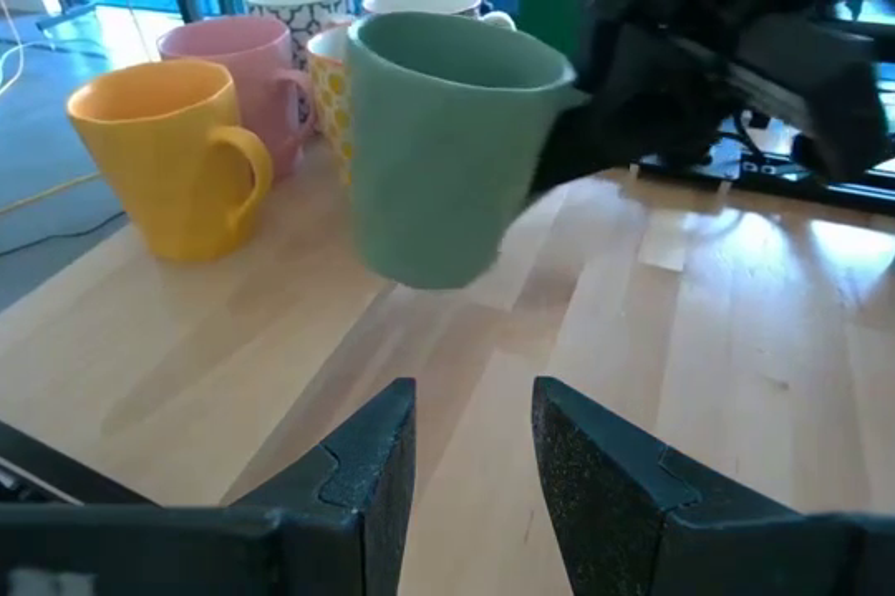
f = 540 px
- the yellow mug at pixel (x=161, y=176) length estimate: 5 inches
- the yellow mug at pixel (x=161, y=176) grip opening: 3 inches
- the pink mug at pixel (x=269, y=96) vs the yellow mug at pixel (x=161, y=176) nearer: the yellow mug
